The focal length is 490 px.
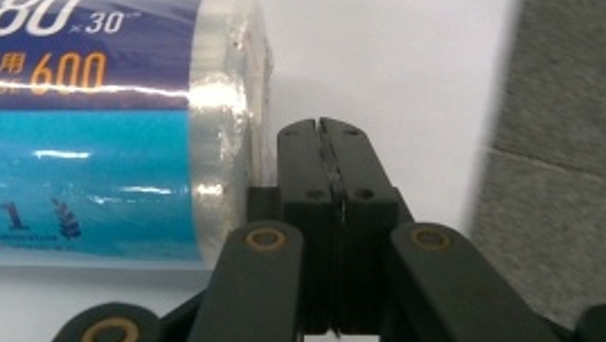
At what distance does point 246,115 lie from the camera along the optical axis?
0.097 m

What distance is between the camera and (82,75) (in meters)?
0.100

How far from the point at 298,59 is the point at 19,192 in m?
0.085

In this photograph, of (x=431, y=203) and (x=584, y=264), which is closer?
(x=431, y=203)

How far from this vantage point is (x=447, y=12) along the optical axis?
0.150 meters

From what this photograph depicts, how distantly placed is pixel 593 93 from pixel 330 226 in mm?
989

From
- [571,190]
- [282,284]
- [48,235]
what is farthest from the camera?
[571,190]

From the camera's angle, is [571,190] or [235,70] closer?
[235,70]

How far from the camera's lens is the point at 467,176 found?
15.3 cm

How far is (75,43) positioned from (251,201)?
0.179ft

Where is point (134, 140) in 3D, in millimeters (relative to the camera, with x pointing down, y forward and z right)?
(-6, 100, -35)

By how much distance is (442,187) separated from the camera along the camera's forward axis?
15.2 centimetres

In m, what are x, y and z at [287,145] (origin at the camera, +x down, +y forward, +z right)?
(-0.005, 0.098, -0.003)

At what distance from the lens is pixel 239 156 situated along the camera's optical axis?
0.086 metres

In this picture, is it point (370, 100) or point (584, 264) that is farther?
point (584, 264)

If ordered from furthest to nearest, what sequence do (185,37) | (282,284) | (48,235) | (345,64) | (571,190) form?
(571,190) > (345,64) > (48,235) > (185,37) > (282,284)

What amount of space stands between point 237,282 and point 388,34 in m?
0.109

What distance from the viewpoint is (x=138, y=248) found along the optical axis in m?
0.110

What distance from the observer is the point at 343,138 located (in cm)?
10.3

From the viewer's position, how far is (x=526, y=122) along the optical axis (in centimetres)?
89.1

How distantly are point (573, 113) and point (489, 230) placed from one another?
0.860ft

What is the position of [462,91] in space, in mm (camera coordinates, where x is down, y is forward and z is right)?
(-25, 152, 49)
